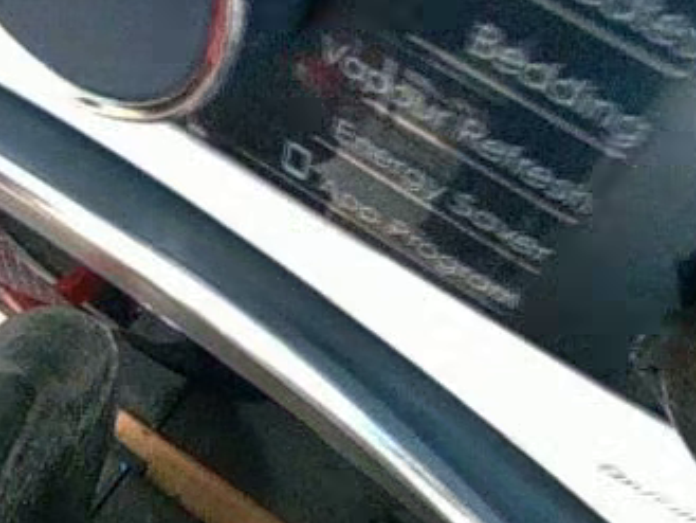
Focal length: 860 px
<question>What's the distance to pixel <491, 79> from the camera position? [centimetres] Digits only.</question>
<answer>9.4</answer>
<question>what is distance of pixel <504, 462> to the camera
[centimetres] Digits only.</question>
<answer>16.1</answer>
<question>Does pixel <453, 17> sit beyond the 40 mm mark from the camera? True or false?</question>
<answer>true</answer>
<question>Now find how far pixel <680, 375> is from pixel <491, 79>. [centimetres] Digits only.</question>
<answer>3.7</answer>
